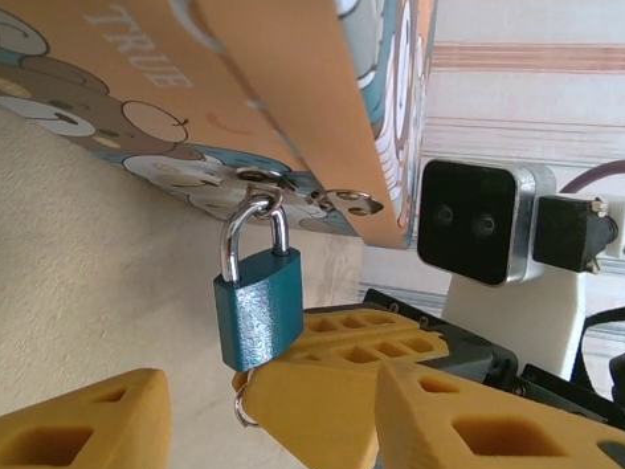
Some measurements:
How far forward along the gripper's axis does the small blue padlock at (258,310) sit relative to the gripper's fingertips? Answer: 3.0 centimeters
